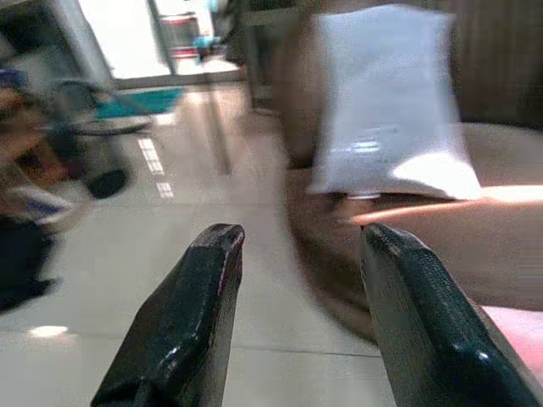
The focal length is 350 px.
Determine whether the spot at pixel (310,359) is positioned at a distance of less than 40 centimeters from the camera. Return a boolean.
False

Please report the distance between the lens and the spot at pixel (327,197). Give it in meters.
0.707 meters

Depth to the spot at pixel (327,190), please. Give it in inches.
25.3 inches

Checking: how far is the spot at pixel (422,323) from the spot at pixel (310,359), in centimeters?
85.9 centimeters

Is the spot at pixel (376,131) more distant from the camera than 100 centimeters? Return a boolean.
False

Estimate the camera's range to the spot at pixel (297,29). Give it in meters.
0.792 meters

